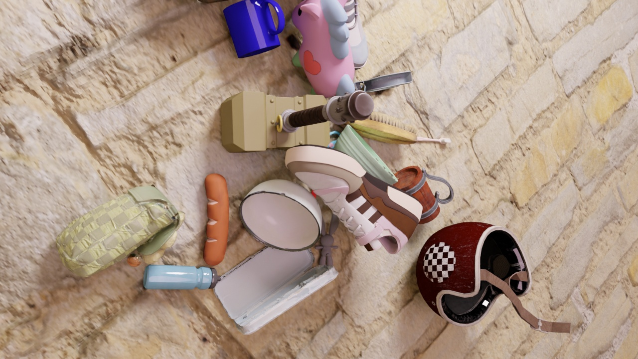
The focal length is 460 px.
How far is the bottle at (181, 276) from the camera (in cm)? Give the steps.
Edge pixels: (143, 277), (218, 277)
Actual size parallel to the image plane: about 13.1 cm
Size in pixels = 218 - 143 = 75 px
Distance = focal length * actual size / size in pixels = 460 * 13.1 / 75 = 80.3 cm
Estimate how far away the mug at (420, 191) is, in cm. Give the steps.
Edge pixels: (401, 168), (435, 217)
Actual size parallel to the image plane: about 13.2 cm
Size in pixels = sqrt((435 - 401)^2 + (217 - 168)^2) = 60 px
Distance = focal length * actual size / size in pixels = 460 * 13.2 / 60 = 101.2 cm
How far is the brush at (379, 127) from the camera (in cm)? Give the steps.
Edge pixels: (350, 122), (417, 141)
Actual size parallel to the image plane: about 14.7 cm
Size in pixels = sqrt((417 - 350)^2 + (141 - 122)^2) = 70 px
Distance = focal length * actual size / size in pixels = 460 * 14.7 / 70 = 96.6 cm
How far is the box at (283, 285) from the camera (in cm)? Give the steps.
Edge pixels: (238, 329), (333, 266)
Actual size parallel to the image plane: about 21.0 cm
Size in pixels = sqrt((333 - 238)^2 + (329 - 266)^2) = 114 px
Distance = focal length * actual size / size in pixels = 460 * 21.0 / 114 = 84.7 cm
